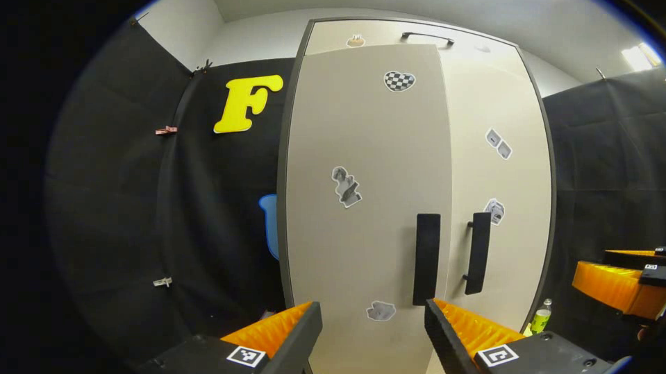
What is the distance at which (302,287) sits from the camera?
35.1 centimetres

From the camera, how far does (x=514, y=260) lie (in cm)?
27.0

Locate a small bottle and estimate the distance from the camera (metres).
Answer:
[540,318], 0.370 metres

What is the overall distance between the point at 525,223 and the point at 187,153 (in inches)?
46.20

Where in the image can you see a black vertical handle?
(427,258)

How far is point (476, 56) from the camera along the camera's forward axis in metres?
0.32

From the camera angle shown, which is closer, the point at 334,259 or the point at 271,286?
the point at 334,259

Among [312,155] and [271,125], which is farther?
[271,125]

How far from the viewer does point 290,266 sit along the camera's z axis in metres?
0.36

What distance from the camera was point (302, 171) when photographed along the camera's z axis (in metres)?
0.36

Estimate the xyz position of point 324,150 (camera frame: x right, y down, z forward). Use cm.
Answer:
(-1.4, -6.4, 34.7)

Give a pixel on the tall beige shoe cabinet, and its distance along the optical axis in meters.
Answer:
(373,34), 0.364 meters

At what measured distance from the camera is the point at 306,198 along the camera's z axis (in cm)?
35.6

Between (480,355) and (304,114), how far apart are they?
0.40 meters

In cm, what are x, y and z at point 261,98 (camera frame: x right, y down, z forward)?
(-34.1, -45.7, 90.8)

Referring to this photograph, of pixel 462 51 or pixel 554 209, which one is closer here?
pixel 554 209

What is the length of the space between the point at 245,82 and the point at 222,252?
2.886ft

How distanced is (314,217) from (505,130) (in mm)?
376

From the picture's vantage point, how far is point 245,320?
832 mm

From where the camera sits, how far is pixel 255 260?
0.86 metres
